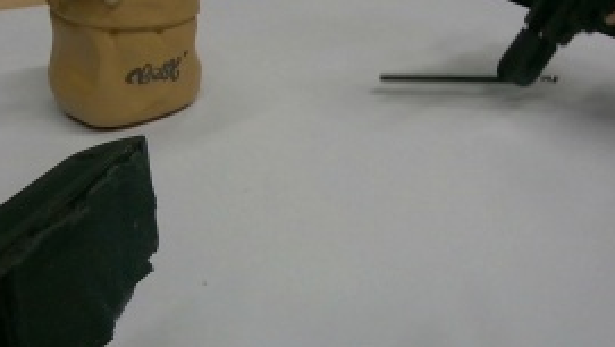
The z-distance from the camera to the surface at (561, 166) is 31.2 centimetres.
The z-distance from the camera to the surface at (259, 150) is 28.3 centimetres.
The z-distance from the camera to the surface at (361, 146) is 30.0 centimetres.
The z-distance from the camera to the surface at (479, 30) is 52.2 centimetres.
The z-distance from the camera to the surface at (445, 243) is 23.8 centimetres.
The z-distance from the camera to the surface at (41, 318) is 6.4 centimetres.
